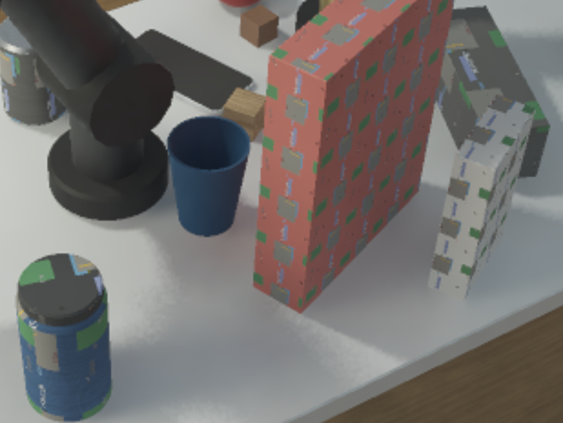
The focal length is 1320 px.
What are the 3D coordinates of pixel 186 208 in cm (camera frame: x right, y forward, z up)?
(-9.5, 133.1, 0.3)

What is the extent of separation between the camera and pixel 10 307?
1.27 metres

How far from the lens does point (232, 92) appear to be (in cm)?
150.8

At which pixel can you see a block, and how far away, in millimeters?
(259, 26), 1558 millimeters

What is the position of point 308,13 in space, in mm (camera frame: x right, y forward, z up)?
(31, 1574, 232)

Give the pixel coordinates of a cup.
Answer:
(208, 190)

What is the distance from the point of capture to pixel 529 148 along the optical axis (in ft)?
4.64

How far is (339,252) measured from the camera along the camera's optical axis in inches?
51.31

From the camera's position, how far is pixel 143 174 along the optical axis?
4.483 feet

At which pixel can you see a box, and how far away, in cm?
[480, 196], 122.0 cm

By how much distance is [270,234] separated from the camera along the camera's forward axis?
1.25 metres

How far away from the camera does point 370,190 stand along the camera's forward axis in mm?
1296

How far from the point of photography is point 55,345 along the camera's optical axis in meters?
1.10
